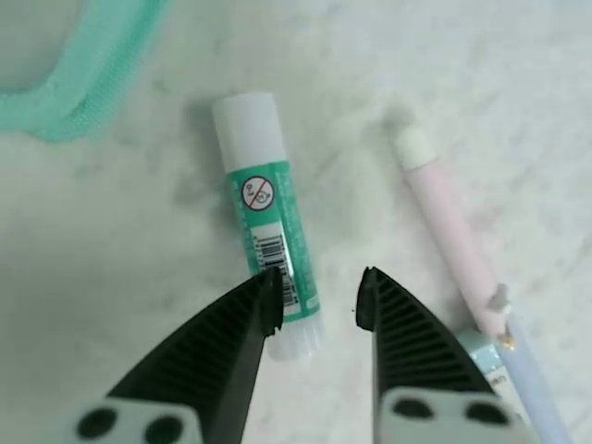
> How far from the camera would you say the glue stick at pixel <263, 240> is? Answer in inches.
It's roughly 5.6 inches from the lens.
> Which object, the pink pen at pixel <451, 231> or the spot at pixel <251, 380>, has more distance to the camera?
The pink pen at pixel <451, 231> lies farther out.
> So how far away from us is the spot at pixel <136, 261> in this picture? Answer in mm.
153 millimetres.
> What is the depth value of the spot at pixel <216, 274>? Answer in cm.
15.6 centimetres, roughly.
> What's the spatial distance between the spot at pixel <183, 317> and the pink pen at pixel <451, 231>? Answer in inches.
Approximately 4.1 inches.
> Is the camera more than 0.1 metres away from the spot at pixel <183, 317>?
Yep
